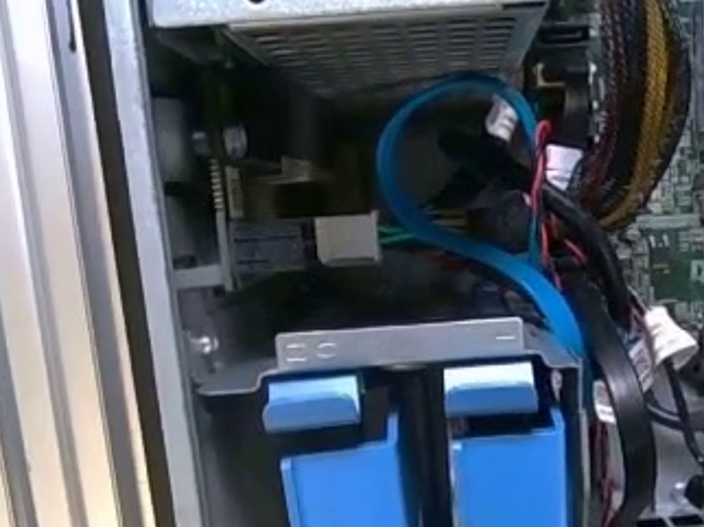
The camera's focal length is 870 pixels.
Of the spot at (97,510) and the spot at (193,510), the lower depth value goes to the spot at (193,510).
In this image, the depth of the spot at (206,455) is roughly 154 millimetres.
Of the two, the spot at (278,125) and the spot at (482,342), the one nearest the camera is the spot at (482,342).
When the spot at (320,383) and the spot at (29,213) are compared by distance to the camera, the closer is the spot at (320,383).
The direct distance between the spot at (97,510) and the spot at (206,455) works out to 193 millimetres.
